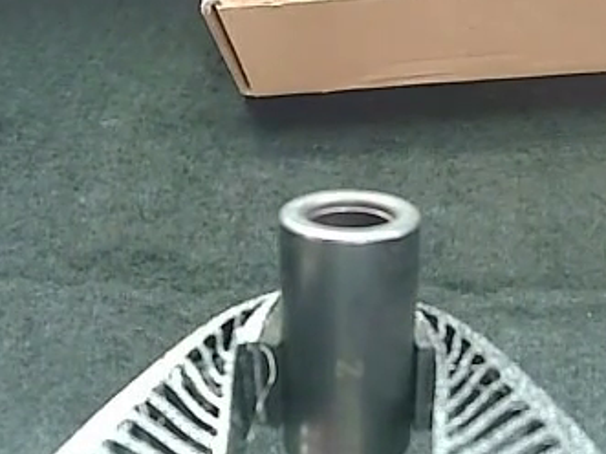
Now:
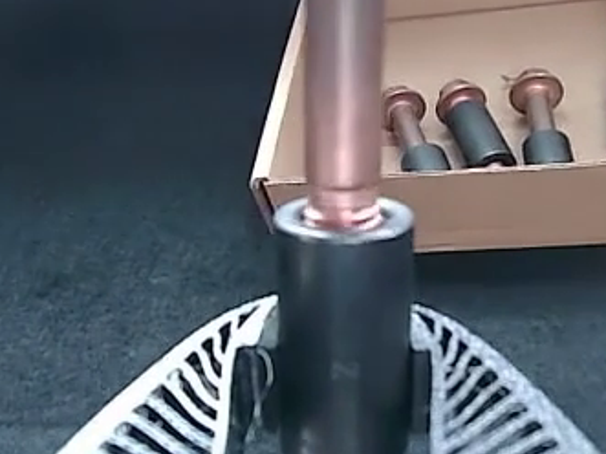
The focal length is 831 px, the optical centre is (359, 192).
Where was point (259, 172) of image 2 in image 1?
out of view
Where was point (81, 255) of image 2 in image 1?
[24, 98]
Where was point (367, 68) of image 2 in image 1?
moved
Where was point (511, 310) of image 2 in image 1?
[491, 145]
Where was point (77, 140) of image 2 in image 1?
out of view
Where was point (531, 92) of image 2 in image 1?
out of view
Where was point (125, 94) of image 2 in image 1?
out of view
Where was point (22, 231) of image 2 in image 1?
out of view
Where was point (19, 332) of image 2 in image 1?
out of view
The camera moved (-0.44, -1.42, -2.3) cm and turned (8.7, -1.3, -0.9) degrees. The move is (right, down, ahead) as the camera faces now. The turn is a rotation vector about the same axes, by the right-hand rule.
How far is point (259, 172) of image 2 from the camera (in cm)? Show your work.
Match in image 1: out of view, so can't triangulate
Depth ~ 28.8 cm
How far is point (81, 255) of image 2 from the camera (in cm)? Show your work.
Match in image 1: (24, 98)
Lens distortion: small
Without the rotation = (24, 98) rotated by (-8.7, 1.3, 0.9) degrees = (48, 220)
Disparity in y = 220 - 255 = -35 px
Pixels from centre = 220 - 192 = 28 px
Depth = (focal length * move down - pixels from centre * move ahead) / disparity = (831 * (-1.42) - 28 * (-2.3)) / (-35) = (-1180.02 - (-64.4)) / (-35) = -1115.62 / (-35) = 31.9 cm
